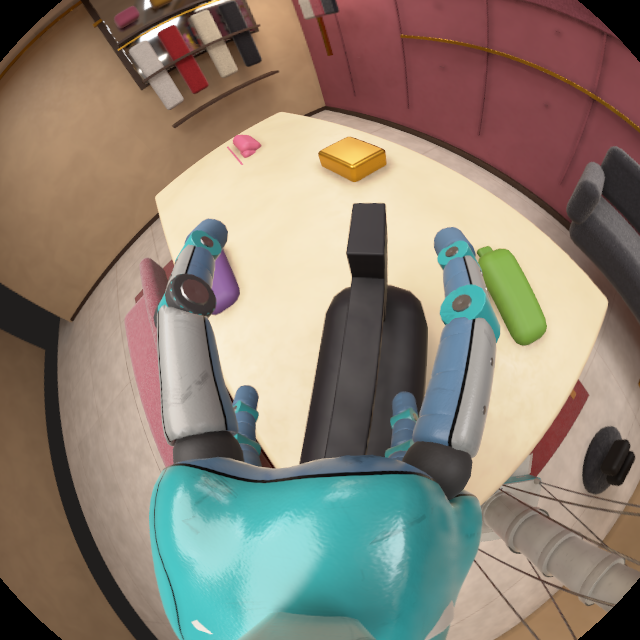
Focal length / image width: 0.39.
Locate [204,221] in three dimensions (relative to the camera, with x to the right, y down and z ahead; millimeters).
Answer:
(-48, -41, 89)

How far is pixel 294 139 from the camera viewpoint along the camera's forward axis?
34.13 inches

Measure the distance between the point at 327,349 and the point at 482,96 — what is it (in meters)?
2.268

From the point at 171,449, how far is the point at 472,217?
51.95 inches

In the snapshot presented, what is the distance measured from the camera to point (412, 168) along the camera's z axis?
0.635m

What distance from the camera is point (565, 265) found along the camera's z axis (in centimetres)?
40.6

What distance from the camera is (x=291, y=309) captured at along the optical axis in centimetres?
54.0

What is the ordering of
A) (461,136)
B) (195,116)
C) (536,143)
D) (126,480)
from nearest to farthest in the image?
(536,143) → (126,480) → (461,136) → (195,116)

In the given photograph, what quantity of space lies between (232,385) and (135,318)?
1.080 metres

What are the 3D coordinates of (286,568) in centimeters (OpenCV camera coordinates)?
(-0.4, 3.0, 1.9)

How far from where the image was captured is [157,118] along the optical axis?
160.2 cm

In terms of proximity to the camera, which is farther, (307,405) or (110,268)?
(110,268)

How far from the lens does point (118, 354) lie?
1.781 m

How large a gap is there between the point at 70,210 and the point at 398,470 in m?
3.464

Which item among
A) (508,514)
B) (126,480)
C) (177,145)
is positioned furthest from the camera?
(177,145)

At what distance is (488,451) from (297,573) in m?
0.489

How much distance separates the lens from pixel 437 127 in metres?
1.678

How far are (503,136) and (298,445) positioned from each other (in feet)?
7.883

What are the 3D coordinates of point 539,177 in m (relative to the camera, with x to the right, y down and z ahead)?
(1.741, -1.131, 1.172)

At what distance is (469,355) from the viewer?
0.049 meters

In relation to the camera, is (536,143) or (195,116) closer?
(536,143)

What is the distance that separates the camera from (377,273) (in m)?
0.202

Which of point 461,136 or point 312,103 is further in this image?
point 312,103
